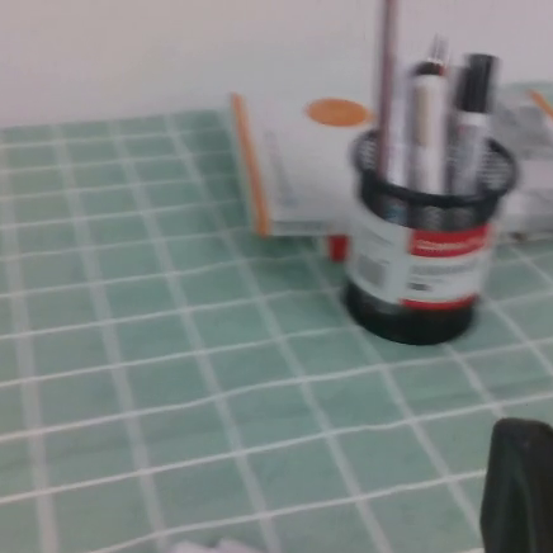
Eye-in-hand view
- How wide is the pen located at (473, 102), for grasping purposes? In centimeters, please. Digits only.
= 1.9
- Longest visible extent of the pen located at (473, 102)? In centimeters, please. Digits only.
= 8.2
